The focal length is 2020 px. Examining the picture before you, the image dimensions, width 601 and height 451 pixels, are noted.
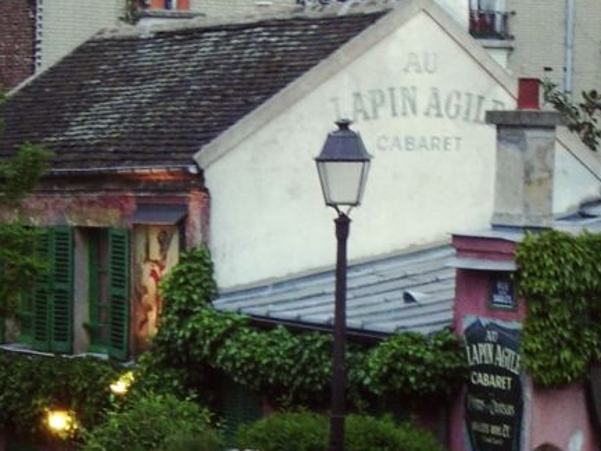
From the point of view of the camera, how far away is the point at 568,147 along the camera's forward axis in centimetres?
2515

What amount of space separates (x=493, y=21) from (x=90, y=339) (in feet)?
48.5

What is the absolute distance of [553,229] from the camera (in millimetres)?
18414

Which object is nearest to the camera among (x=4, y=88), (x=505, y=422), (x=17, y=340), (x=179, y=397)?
(x=505, y=422)

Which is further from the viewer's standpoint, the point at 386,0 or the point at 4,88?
the point at 4,88

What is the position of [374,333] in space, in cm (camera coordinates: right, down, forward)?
(74, 109, 2034)

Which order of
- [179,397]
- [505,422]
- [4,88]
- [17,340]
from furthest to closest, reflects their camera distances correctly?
[4,88] > [17,340] > [179,397] > [505,422]

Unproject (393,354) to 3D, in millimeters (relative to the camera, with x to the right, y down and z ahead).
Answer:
(895, 1242, 19414)

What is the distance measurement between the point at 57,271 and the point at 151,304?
221 centimetres

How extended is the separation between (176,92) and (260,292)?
343 centimetres

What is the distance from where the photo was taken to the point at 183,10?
30.7 meters

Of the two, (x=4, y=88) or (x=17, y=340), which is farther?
(x=4, y=88)

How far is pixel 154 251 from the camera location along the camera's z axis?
24.0m

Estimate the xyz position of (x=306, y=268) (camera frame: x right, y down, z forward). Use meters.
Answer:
(0.07, 0.52, 24.46)

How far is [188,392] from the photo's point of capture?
2288 cm

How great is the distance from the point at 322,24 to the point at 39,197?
4.24m

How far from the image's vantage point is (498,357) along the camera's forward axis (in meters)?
18.5

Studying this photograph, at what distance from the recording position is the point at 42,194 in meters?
25.8

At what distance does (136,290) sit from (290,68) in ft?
10.8

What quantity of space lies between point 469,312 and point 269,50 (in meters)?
7.42

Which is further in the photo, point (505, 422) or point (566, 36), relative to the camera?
point (566, 36)

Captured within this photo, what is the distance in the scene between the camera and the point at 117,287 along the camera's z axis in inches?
972

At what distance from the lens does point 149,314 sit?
949 inches
